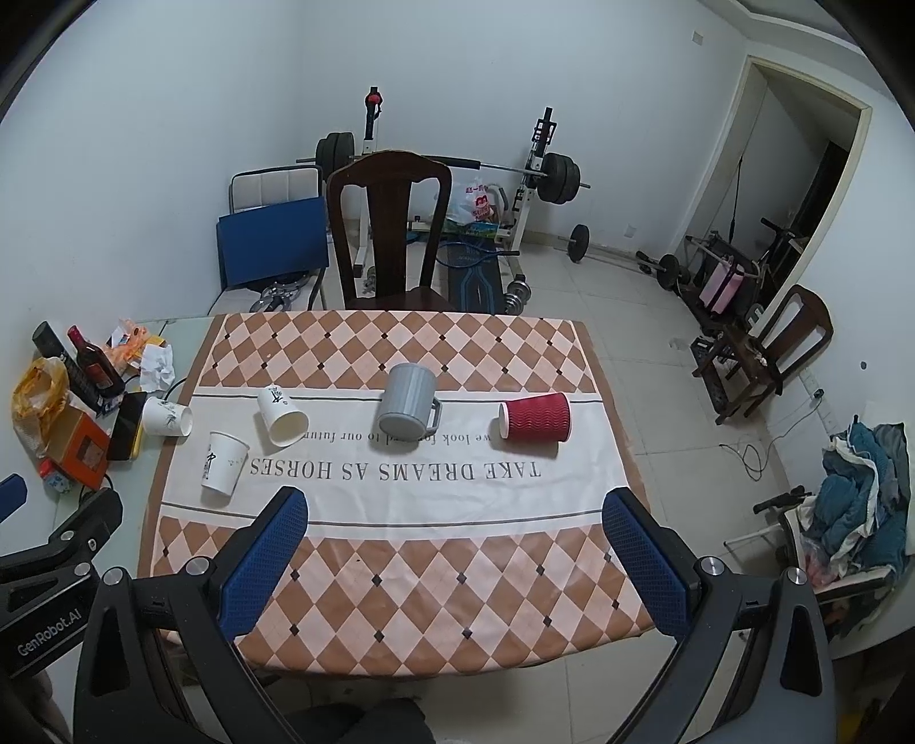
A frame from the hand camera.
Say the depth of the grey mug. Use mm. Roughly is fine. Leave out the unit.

516

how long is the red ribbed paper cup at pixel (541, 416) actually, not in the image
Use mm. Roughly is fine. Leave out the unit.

114

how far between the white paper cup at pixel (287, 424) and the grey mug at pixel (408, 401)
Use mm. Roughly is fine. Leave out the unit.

196

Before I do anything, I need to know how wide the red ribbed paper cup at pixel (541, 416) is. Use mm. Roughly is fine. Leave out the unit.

72

